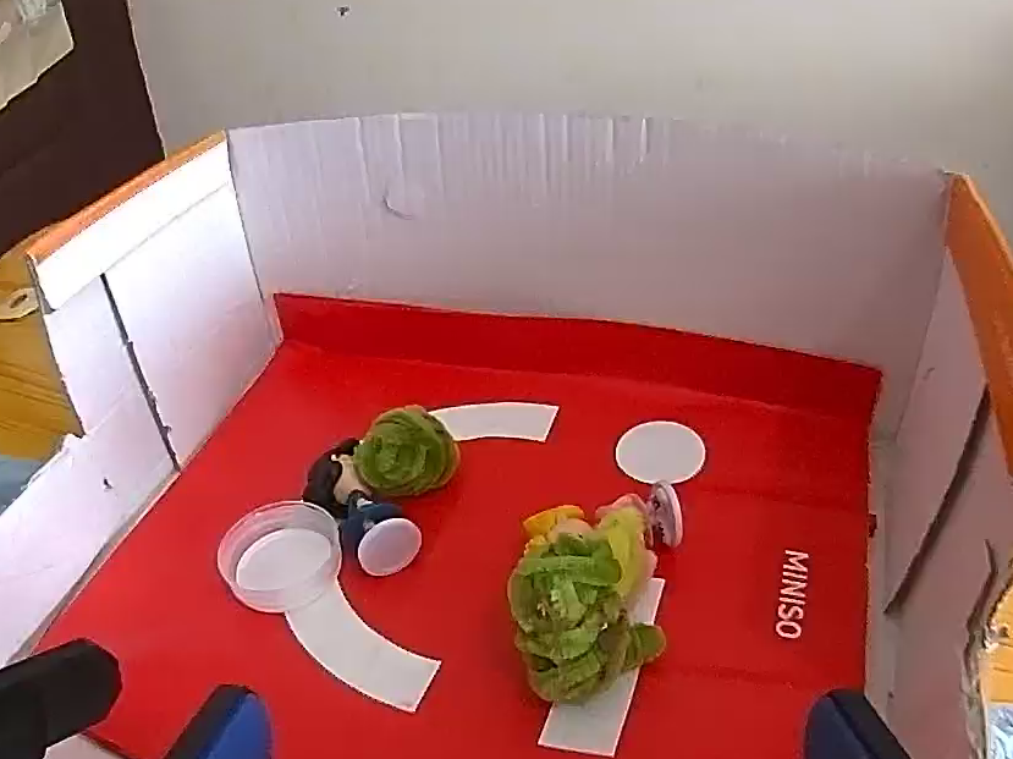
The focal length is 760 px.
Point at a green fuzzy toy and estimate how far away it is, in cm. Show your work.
Position in the image: (406, 454)
Opposite edges: (372, 490), (440, 422)
Span in pixels = √((440 - 372)² + (490 - 422)²) = 96 px
Real span ≈ 3.2 cm
Depth = focal length × real span / span in pixels = 760 × 3.2 / 96 = 25.3 cm
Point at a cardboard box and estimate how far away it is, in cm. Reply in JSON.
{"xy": [841, 254], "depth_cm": 22.9}
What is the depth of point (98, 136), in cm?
125.2
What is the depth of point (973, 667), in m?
0.144
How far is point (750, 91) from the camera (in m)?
1.050
